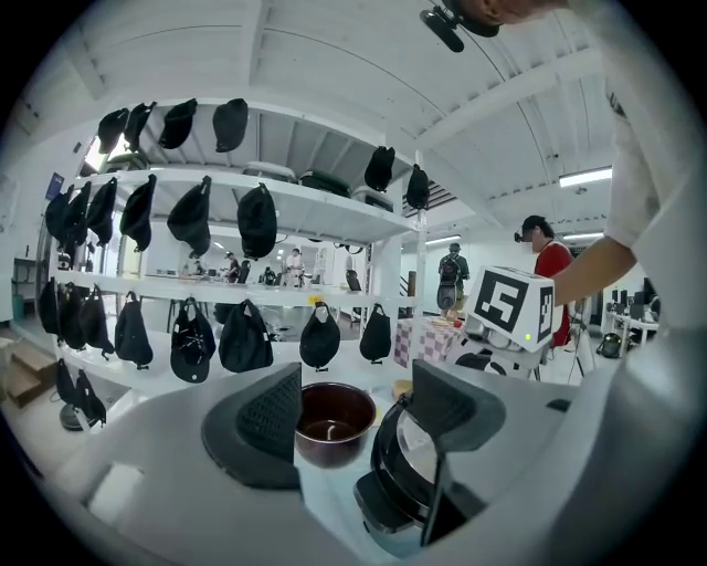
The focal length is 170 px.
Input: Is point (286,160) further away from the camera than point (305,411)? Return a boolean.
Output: true
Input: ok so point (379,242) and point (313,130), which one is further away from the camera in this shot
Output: point (379,242)
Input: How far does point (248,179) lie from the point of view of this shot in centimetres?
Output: 49.5
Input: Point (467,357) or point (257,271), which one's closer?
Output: point (467,357)
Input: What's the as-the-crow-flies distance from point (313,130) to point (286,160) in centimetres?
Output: 32.9
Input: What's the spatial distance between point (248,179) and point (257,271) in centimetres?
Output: 486.8
